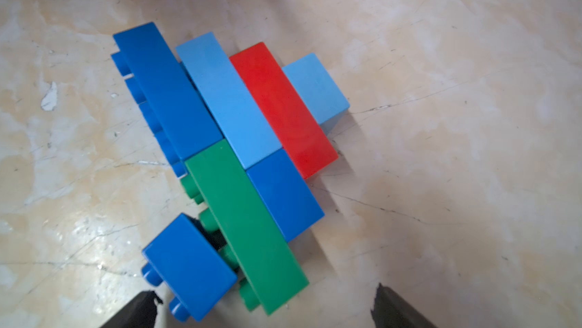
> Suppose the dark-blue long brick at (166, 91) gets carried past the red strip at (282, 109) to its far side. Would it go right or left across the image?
right
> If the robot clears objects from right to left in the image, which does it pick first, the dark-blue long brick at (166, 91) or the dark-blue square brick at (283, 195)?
the dark-blue square brick
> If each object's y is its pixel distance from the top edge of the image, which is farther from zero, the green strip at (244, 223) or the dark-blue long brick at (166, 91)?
the green strip
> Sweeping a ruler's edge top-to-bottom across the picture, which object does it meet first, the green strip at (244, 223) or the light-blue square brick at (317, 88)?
the light-blue square brick
